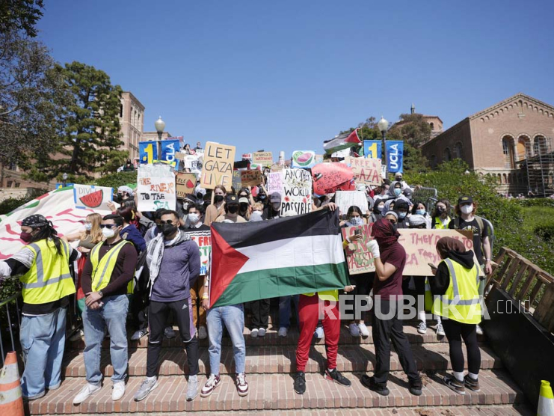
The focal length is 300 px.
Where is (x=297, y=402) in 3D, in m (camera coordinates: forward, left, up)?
(3.75, -0.26, -2.43)

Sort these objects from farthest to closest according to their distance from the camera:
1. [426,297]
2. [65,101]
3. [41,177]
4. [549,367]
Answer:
[41,177]
[65,101]
[426,297]
[549,367]

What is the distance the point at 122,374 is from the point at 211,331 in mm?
1332

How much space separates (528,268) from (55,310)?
268 inches

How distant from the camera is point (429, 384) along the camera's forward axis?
4.05 meters

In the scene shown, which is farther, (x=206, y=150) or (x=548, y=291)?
(x=206, y=150)

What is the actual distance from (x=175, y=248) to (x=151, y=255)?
0.33m

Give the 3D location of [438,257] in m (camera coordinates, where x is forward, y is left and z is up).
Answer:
(4.93, -2.66, -0.82)

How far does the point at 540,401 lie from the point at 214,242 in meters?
3.96

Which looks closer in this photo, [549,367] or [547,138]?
[549,367]

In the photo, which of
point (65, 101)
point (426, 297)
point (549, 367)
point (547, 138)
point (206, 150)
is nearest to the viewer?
point (549, 367)

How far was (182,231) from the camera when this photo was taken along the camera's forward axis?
13.0 ft

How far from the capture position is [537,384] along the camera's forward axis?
3758 mm

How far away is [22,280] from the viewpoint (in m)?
3.58

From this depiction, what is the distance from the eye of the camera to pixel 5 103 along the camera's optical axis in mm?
12644

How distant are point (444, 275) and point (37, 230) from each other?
5.10 meters

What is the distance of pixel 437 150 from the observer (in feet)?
163

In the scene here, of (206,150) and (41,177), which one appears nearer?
(206,150)

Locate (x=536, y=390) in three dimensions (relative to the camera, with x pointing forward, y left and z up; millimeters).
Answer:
(3758, -3257, -2295)

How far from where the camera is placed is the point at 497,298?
491 centimetres

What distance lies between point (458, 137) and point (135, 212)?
4996 cm

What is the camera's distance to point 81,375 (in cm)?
427

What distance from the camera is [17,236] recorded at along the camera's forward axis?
17.6 feet
